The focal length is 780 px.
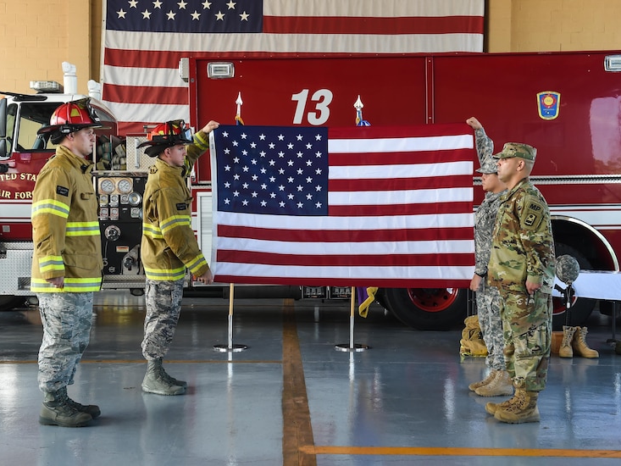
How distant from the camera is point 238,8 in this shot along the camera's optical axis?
13643 mm

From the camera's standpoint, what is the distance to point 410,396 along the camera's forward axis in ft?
19.2

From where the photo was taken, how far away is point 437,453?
4.44m

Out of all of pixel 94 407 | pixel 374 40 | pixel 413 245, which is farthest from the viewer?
pixel 374 40

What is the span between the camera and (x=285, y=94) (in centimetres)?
877

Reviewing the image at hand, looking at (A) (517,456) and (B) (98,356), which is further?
(B) (98,356)

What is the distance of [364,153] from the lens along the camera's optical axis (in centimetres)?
746

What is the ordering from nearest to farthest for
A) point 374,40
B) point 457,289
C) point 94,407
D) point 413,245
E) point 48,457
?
point 48,457 < point 94,407 < point 413,245 < point 457,289 < point 374,40

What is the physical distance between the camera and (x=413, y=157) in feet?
24.3

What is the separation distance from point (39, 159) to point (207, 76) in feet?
6.95

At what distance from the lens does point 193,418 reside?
205 inches

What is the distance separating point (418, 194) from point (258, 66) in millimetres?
2620

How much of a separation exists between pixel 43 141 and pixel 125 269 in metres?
1.73

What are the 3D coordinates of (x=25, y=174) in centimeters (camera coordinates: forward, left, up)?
(881, 323, 66)

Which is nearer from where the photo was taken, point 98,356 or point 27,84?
point 98,356

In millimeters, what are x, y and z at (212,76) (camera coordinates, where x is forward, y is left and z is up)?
(8735, 1106, 1759)

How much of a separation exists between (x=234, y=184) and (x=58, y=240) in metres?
2.74

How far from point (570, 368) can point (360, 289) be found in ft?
7.64

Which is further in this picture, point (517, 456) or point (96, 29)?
point (96, 29)

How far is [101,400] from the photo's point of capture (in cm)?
572

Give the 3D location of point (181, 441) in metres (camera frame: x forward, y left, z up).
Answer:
(4.68, 0.78, -1.25)

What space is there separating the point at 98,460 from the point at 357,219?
12.5 feet

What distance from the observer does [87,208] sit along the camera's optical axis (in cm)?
509
